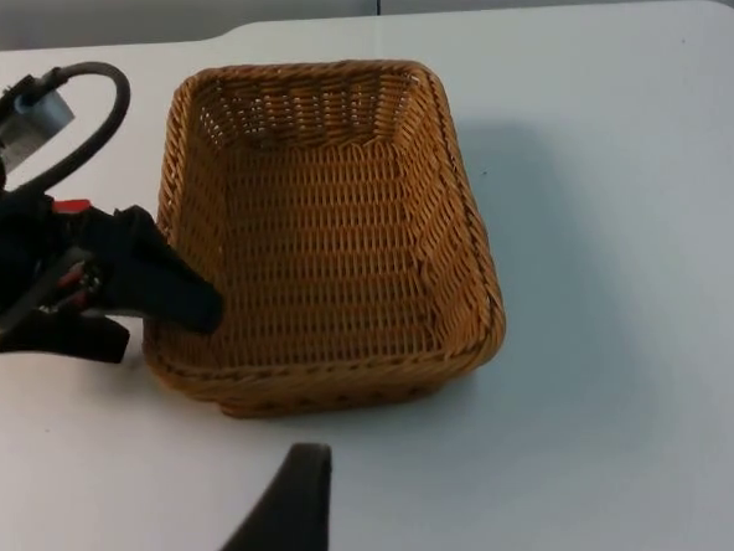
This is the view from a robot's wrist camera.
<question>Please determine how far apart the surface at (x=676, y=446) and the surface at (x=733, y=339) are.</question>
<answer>9.7 cm</answer>
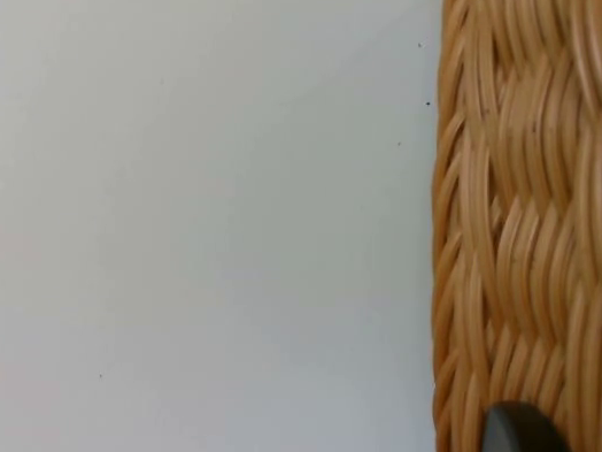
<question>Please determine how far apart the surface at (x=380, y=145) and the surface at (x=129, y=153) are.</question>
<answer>10.1 cm</answer>
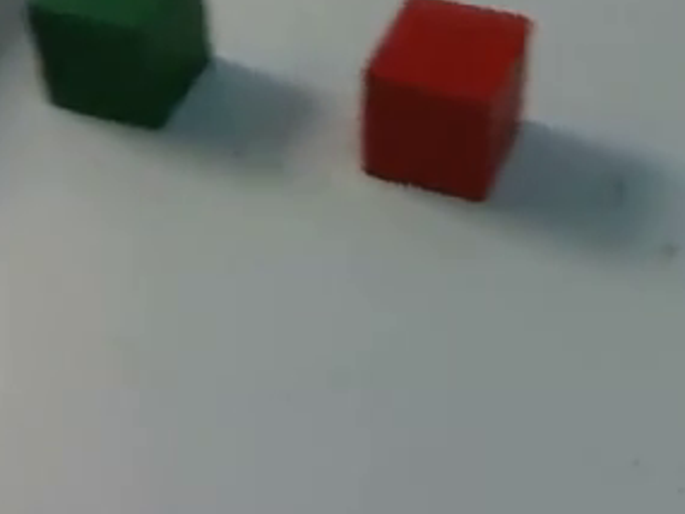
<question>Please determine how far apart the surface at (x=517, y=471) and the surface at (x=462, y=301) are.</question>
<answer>7.5 cm</answer>
